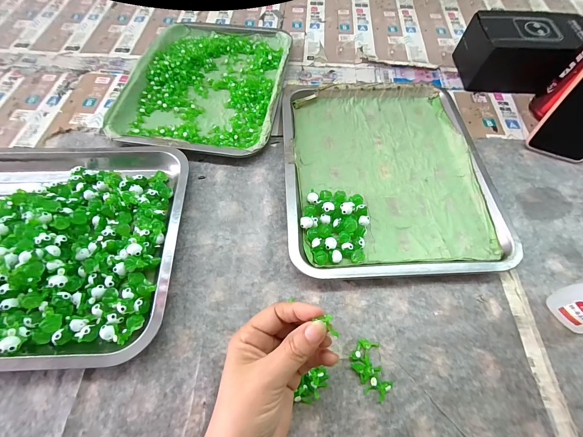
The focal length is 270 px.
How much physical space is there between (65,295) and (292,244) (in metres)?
0.236

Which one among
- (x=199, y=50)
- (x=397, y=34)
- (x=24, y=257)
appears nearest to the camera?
(x=24, y=257)

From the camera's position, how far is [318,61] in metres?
0.493

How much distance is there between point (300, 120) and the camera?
1.378 feet

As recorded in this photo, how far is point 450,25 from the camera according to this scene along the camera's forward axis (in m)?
0.545

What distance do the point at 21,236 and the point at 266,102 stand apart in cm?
35.1

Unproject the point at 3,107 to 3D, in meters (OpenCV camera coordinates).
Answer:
(-0.459, -0.176, 0.433)

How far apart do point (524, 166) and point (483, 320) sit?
239 millimetres

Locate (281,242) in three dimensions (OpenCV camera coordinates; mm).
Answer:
(-12, 28, 328)

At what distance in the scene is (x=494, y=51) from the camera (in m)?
0.399

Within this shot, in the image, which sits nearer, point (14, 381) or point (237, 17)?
point (14, 381)

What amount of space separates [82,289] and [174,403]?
0.508 ft

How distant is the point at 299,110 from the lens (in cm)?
42.6

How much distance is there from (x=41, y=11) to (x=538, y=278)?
96.6cm

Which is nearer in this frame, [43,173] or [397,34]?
[43,173]

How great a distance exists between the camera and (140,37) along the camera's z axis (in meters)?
0.519

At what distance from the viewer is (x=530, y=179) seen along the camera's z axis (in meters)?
0.372

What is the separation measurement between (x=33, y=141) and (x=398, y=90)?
0.559 m

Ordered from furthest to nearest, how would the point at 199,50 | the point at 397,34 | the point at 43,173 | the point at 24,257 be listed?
1. the point at 397,34
2. the point at 199,50
3. the point at 43,173
4. the point at 24,257

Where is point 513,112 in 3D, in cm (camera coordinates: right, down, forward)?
(35.4, -17.0, 43.3)

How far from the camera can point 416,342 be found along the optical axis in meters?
0.277

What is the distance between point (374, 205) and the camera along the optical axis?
35.3cm
